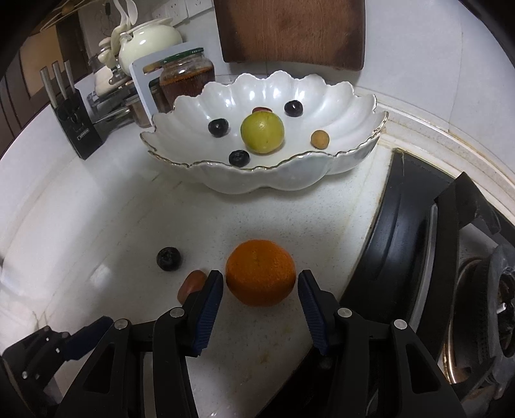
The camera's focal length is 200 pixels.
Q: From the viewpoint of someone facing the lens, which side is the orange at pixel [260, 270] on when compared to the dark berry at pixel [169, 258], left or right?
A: left
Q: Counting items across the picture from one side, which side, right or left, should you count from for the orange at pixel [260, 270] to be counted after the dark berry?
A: left
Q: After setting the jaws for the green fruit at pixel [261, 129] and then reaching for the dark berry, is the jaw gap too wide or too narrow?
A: too wide
